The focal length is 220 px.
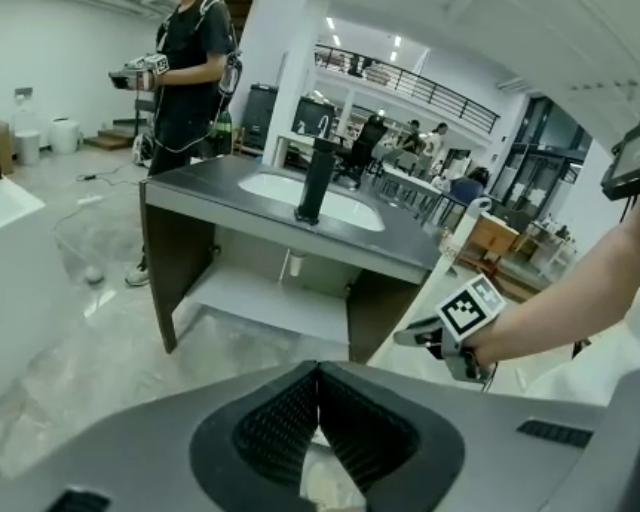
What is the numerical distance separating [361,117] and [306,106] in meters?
3.761

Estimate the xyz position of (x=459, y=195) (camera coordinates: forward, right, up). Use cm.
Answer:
(303.6, 211.5, 91.7)

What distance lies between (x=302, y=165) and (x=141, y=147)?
2349mm

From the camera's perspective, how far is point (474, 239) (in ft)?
8.458

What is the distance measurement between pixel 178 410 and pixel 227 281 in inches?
40.50

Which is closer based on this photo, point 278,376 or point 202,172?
point 278,376

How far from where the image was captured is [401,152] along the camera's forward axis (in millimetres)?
3172

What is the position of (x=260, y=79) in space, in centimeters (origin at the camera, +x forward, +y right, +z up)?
(257.7, -81.3, 246.5)

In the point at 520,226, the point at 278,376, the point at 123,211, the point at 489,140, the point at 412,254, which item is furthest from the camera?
the point at 489,140

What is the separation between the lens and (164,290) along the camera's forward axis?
678mm

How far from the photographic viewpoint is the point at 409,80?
16.876 feet

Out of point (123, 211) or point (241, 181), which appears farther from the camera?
point (123, 211)

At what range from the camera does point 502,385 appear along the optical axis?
115.8 centimetres

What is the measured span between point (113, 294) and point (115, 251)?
0.415 metres

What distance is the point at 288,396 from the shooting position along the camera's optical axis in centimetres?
8.1

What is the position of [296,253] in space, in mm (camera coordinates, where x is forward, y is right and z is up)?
(740, -79, 10)

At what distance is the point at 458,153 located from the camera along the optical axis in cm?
546.3

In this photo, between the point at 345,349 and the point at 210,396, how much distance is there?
1181 mm

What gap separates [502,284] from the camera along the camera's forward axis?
2402 mm

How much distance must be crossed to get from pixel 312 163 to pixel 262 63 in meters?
3.255

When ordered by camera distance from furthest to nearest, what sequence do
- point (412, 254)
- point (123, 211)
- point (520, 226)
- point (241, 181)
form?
1. point (520, 226)
2. point (123, 211)
3. point (241, 181)
4. point (412, 254)

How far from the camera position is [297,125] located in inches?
106.25

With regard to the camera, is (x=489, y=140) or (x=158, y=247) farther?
(x=489, y=140)
